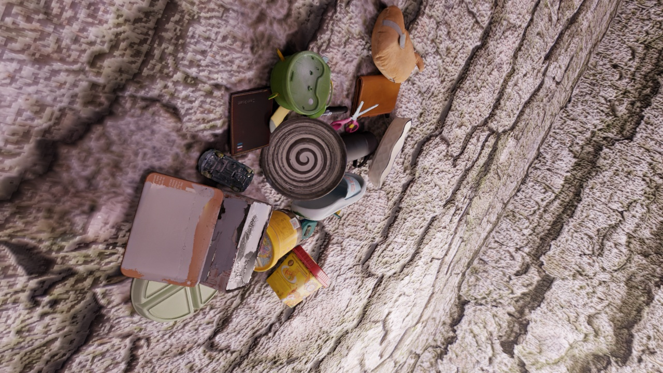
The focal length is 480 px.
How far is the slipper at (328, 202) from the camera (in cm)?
110.8
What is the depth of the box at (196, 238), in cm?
85.0
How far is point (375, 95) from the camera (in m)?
1.131
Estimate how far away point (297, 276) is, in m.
1.148
